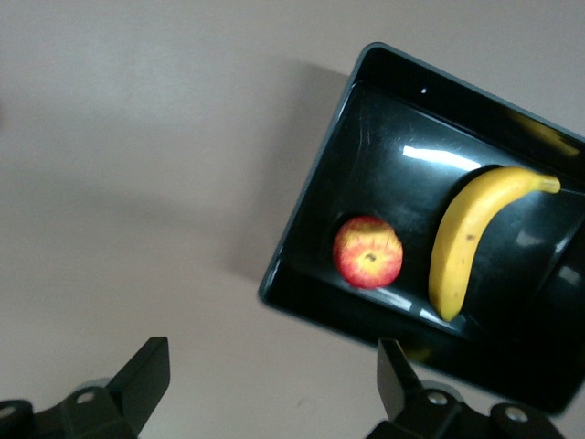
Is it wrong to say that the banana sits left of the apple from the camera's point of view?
yes
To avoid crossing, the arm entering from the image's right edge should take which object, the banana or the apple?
the banana
